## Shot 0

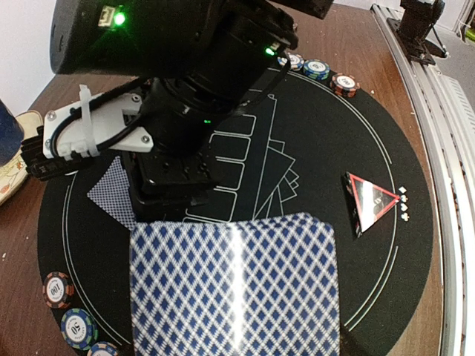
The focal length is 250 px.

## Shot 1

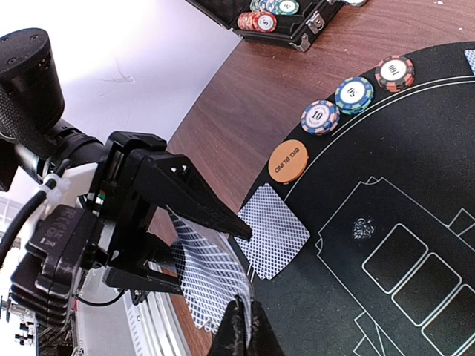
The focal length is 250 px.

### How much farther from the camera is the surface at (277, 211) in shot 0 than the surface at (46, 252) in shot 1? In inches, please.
6.7 inches.

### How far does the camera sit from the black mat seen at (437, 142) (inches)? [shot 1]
6.2 inches.

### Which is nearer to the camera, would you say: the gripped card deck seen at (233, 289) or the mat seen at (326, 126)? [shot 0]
The gripped card deck.

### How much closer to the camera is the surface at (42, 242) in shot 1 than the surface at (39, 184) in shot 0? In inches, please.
8.0 inches.

